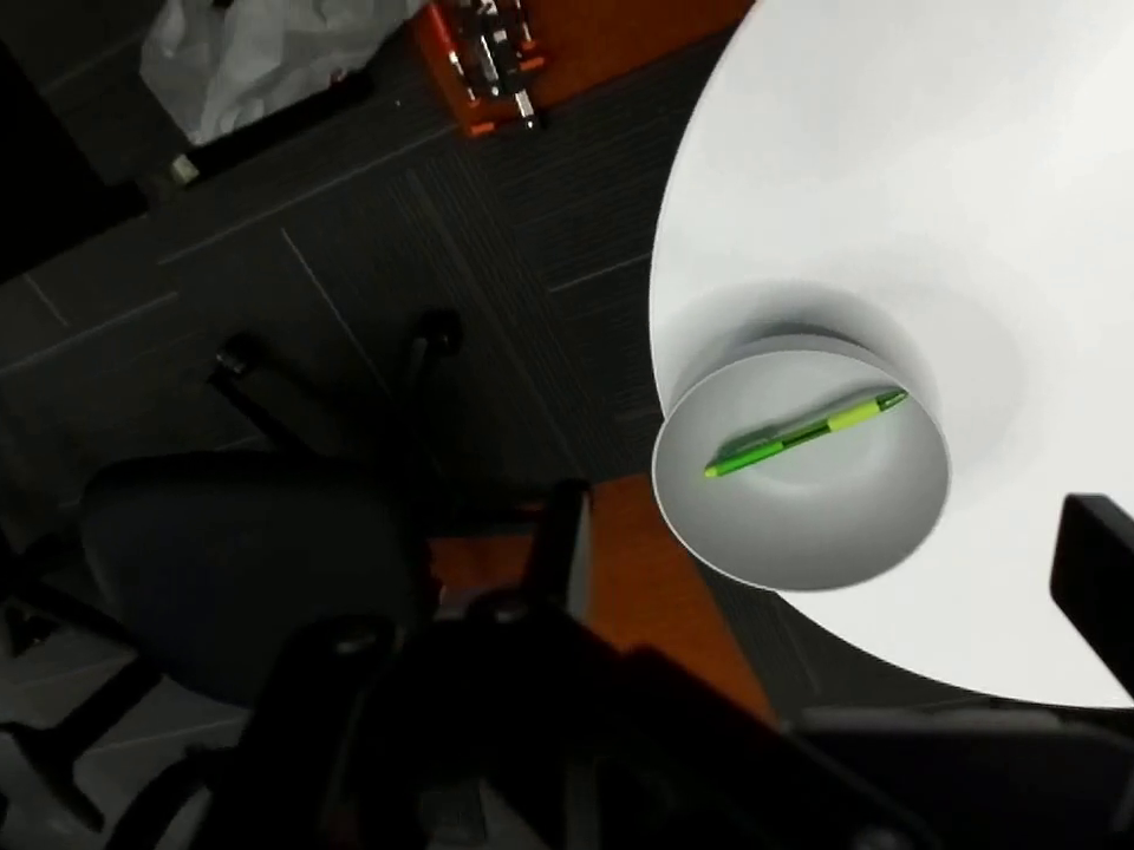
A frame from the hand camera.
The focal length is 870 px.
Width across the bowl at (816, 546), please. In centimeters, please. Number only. 16.7
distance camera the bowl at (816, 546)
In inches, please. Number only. 21.4
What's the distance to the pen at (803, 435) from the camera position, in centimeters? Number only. 52.9
